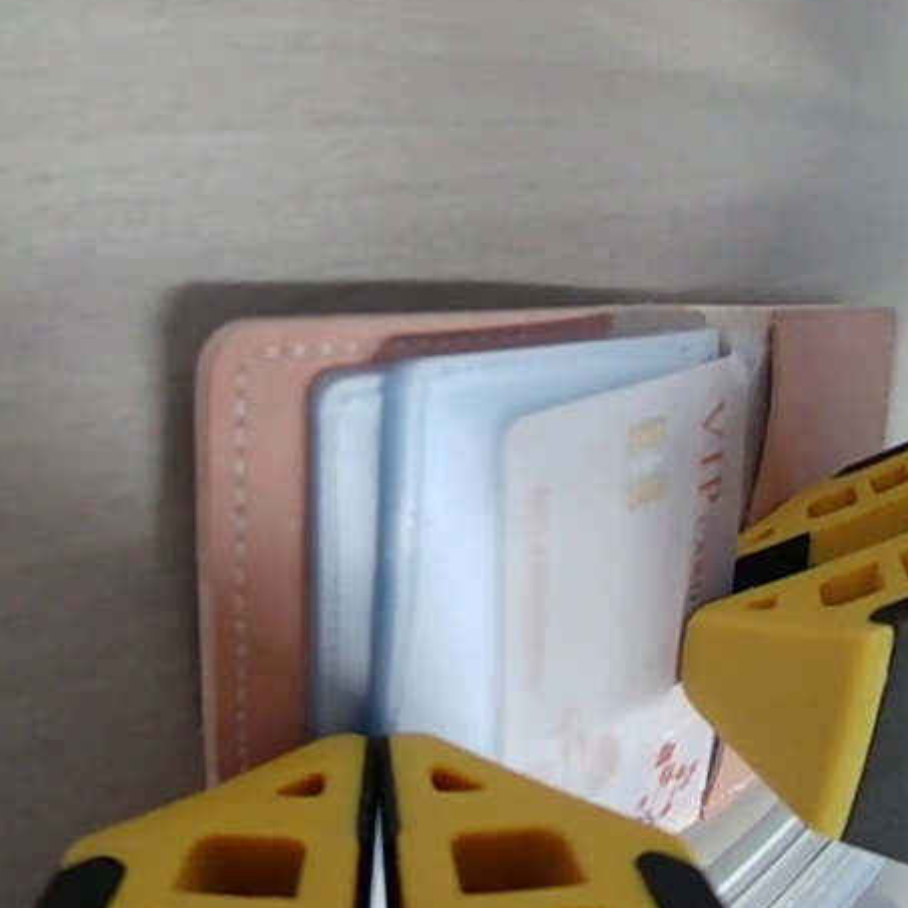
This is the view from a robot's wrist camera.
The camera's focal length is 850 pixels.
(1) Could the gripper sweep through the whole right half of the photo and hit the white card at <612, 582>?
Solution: yes
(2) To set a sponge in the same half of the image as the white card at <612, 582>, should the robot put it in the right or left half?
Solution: right
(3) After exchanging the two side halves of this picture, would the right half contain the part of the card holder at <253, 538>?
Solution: yes
